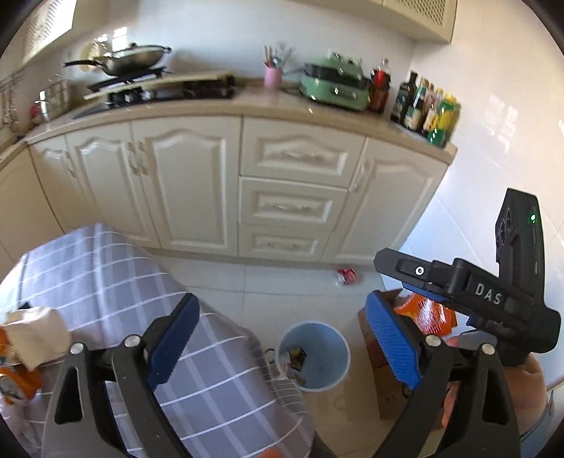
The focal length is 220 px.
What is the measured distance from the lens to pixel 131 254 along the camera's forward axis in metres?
0.258

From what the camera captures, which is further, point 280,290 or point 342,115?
point 280,290

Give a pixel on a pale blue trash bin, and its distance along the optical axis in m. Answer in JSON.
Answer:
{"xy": [314, 356], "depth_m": 0.777}

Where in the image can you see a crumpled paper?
(23, 339)

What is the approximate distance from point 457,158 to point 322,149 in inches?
22.26

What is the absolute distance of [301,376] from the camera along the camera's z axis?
73.4cm

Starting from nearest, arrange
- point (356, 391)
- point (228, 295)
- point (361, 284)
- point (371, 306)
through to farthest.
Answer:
1. point (371, 306)
2. point (356, 391)
3. point (228, 295)
4. point (361, 284)

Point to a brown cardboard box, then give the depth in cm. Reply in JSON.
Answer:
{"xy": [384, 382], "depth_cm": 68.3}

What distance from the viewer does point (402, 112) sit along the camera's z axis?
29.70 inches

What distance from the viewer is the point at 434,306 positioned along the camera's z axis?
0.664 m

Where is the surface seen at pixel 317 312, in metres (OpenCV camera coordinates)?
(0.169, 0.396, 1.000)

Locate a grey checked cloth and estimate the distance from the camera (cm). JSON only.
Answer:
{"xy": [109, 281], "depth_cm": 21.5}

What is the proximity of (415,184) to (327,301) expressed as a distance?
68.7cm

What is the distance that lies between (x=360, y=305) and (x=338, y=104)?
0.943m

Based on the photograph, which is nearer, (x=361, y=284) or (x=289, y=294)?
(x=289, y=294)

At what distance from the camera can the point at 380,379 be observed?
2.335 feet

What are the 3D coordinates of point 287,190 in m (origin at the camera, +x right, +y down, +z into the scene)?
(0.021, -0.141, 0.808)

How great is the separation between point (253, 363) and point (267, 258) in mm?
893

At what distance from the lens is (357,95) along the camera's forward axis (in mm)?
653

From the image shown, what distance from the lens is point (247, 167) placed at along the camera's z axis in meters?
0.738

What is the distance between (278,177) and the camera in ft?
2.526

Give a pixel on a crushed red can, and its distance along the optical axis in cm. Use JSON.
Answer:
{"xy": [346, 275], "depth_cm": 113.1}

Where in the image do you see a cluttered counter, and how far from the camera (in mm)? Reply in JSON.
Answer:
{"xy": [244, 100], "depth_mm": 634}
